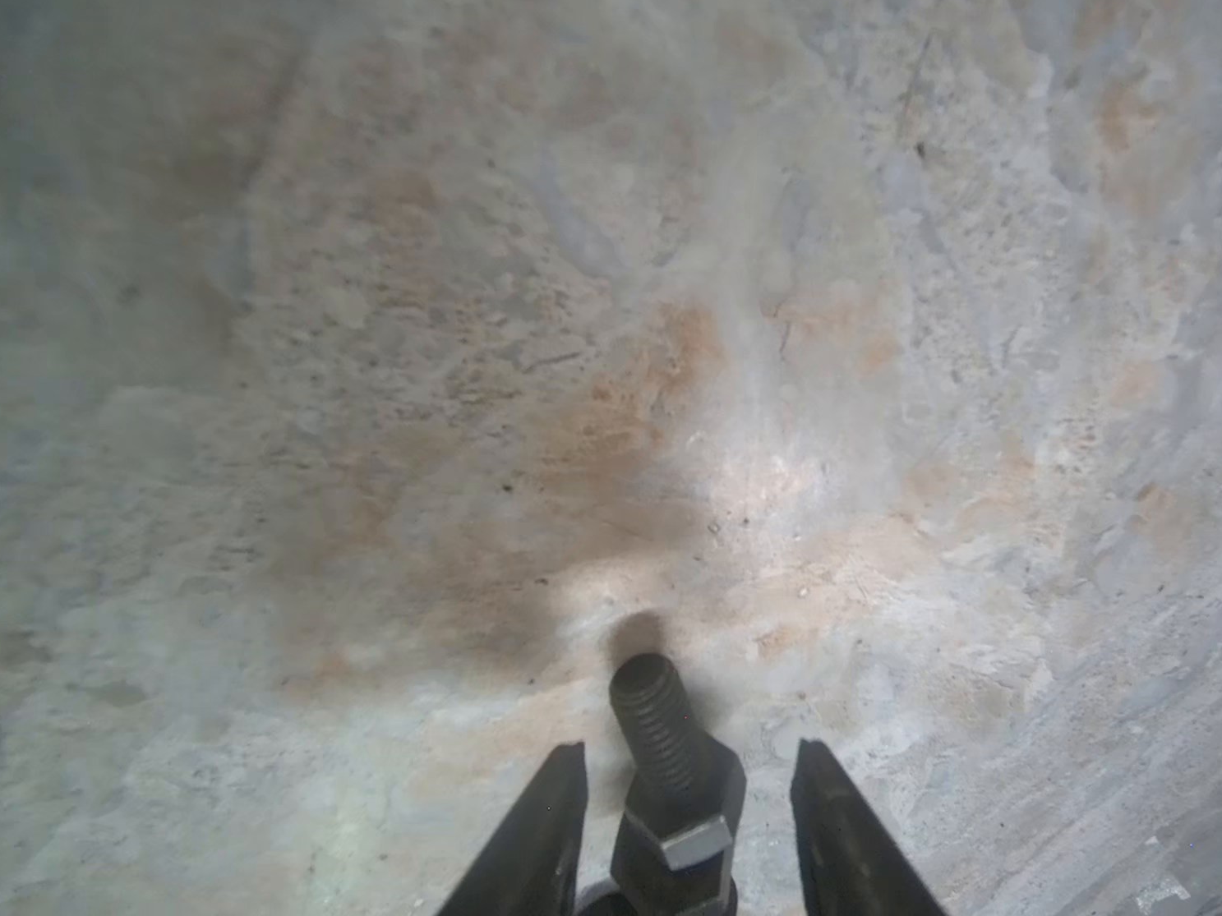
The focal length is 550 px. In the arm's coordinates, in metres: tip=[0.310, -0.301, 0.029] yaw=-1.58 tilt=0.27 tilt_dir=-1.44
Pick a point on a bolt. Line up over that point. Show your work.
Bolt: pixel (648, 698)
Where the gripper would land: (671, 721)
Offset right in the picture: about -0.004 m
Offset up in the picture: about 0.005 m
Picture right, in the arm's axes = (cos(yaw), sin(yaw)) = (cos(-1.58), sin(-1.58)) = (-0.009, -1.000)
Picture up, in the arm's axes = (-sin(yaw), cos(yaw)) = (1.000, -0.009)
Move = offset right * picture right + offset up * picture up = -0.004 * (-0.009, -1.000) + 0.005 * (1.000, -0.009) = (0.005, 0.004) m
Target = tip + move = (0.310, -0.301) + (0.005, 0.004) = (0.315, -0.297) m
Distance to move = sqrt(0.005^2 + 0.004^2) = 0.006 m
Lined up to begin with (within 0.02 m)? 0.006 < 0.02, so yes
